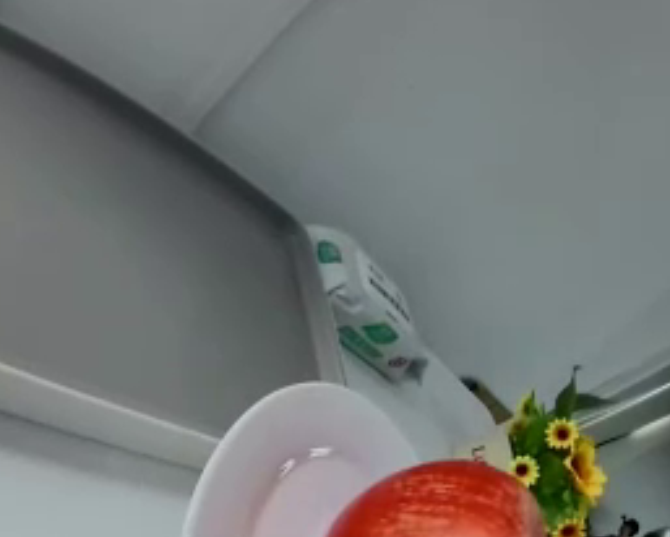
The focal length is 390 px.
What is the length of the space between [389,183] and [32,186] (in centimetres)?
51.3

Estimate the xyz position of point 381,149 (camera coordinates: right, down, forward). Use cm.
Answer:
(6.8, -16.4, 57.7)

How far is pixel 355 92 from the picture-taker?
0.507 meters

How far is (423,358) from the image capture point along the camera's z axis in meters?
0.438

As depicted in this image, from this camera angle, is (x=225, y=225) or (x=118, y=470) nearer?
(x=118, y=470)

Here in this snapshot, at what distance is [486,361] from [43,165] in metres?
1.201

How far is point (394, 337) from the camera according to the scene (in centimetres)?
39.5

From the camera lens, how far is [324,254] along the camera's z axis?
386mm

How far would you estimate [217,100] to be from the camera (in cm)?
45.2

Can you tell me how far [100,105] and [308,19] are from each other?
26.1 centimetres

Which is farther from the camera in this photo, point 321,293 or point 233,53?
point 233,53

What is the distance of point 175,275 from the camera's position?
233 mm

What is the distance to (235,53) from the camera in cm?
42.4

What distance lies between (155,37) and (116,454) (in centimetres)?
42.3

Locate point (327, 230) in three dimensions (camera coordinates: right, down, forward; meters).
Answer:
(-0.007, -0.039, 0.420)

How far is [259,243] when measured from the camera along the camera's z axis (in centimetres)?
34.6

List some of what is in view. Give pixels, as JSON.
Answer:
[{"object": "apple", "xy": [441, 533]}, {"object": "plate", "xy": [262, 486]}]

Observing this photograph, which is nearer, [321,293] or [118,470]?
[118,470]
